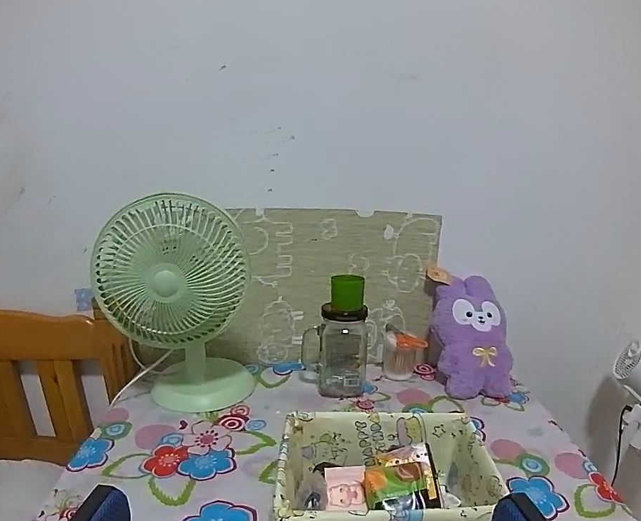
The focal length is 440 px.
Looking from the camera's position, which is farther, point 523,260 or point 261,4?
point 523,260

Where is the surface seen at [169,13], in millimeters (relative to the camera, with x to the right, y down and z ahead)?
(-263, -474, 682)

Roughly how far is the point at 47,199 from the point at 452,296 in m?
0.776

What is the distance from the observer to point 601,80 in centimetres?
73.9

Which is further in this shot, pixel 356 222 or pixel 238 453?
pixel 356 222

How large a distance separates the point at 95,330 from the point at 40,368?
0.180 metres

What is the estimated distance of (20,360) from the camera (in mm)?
741

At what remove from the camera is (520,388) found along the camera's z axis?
0.707 metres

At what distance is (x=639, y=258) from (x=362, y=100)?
0.696 metres

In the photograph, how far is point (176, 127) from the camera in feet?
2.374

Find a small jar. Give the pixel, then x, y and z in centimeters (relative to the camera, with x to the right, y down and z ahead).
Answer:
(403, 359), at (14.3, 16.7, 73.0)

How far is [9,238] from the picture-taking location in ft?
2.385

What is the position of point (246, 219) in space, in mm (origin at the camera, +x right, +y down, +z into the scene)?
(-129, -74, 762)

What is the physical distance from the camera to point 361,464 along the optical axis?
42.9cm

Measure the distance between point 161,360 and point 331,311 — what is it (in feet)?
1.171

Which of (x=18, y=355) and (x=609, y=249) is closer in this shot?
(x=18, y=355)

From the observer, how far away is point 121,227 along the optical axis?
0.523 meters

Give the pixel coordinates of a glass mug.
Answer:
(343,351)

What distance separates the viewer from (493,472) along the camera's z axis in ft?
1.086
